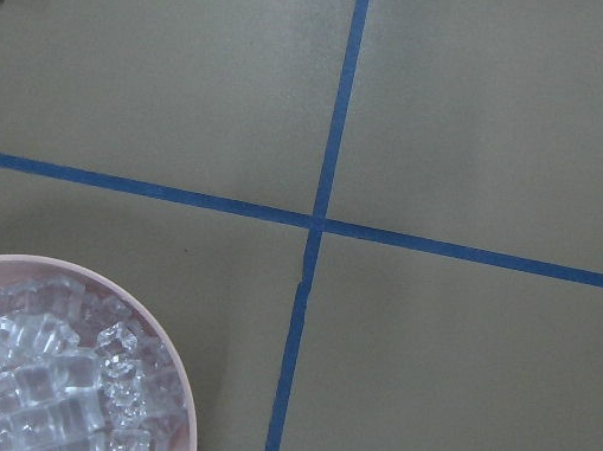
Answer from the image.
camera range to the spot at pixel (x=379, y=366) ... 0.399 metres
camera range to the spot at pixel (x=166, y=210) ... 0.407 metres
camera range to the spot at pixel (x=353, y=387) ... 0.397 metres
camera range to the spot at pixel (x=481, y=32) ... 0.428 metres
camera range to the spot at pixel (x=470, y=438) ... 0.395 metres
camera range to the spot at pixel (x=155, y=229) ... 0.405 metres
